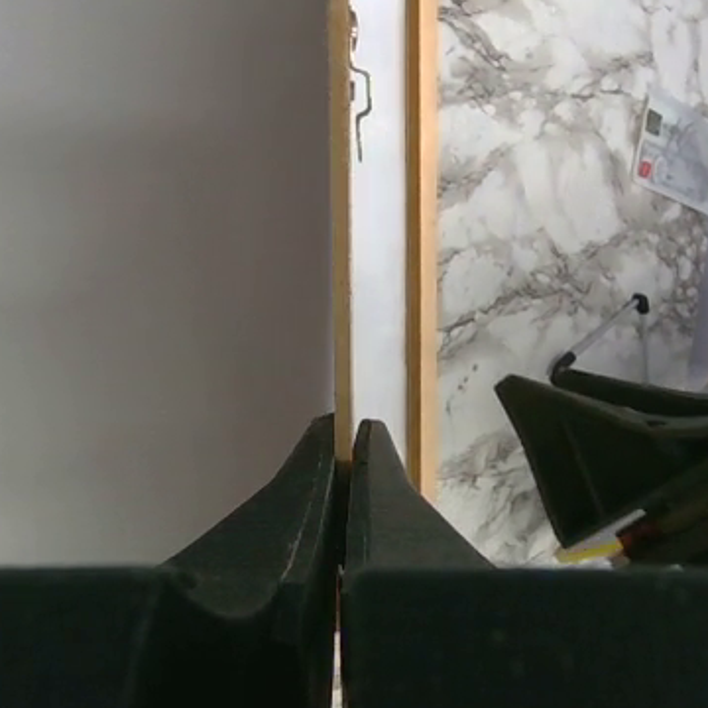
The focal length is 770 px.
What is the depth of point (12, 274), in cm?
30.5
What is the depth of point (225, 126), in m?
0.36
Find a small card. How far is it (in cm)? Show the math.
Location: (677, 152)
Edges: (671, 197), (691, 107)
Span in pixels = sqrt((691 - 671)**2 + (197 - 107)**2) = 92 px
True span ~ 8.4 cm
Distance from the camera = focal length * true span / span in pixels = 770 * 8.4 / 92 = 70.3 cm
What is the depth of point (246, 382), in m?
0.40
